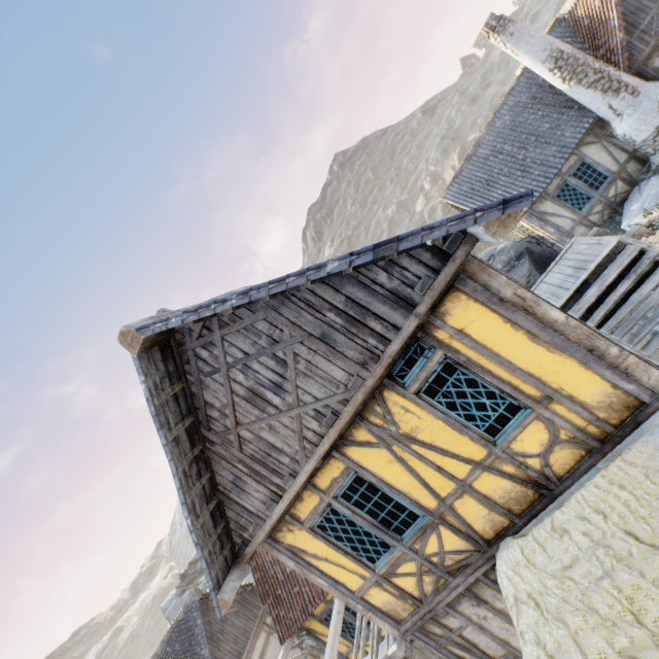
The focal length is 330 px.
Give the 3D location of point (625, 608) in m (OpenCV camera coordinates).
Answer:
(2.68, 2.53, 2.99)

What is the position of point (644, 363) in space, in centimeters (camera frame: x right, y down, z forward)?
(370, 41, 388)

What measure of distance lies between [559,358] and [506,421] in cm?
104

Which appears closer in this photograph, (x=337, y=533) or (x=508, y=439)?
(x=508, y=439)

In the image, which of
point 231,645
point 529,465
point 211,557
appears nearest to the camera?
point 529,465

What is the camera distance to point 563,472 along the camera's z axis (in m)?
4.38

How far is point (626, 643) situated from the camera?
2.85m

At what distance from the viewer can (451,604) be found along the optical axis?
5.38 meters

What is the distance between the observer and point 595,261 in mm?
6656

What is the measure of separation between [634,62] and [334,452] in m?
15.8

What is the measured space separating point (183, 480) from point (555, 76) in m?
16.1

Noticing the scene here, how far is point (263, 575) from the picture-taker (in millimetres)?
11555

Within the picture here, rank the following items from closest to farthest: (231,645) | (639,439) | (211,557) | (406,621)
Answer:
1. (639,439)
2. (211,557)
3. (406,621)
4. (231,645)

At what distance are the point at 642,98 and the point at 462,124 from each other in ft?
202

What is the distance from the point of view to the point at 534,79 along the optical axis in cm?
1345

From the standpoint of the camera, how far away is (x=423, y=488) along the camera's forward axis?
488 centimetres

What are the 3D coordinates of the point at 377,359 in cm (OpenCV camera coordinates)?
(61, 39, 420)

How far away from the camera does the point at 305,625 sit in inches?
418

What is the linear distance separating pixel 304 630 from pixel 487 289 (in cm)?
1245

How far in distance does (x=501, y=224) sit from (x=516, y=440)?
296 cm

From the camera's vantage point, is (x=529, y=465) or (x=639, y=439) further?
(x=529, y=465)

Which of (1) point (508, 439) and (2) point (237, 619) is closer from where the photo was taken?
(1) point (508, 439)

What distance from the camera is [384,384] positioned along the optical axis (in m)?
4.58
